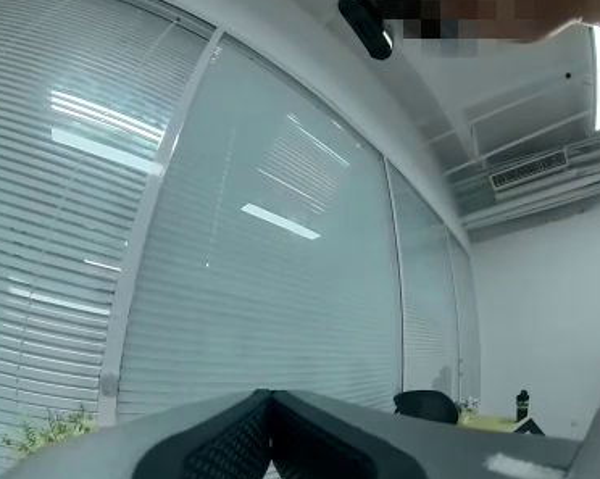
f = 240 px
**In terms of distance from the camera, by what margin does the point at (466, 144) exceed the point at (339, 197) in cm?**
137.5 cm

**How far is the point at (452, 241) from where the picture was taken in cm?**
211.6 cm

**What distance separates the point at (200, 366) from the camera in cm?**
42.9 cm

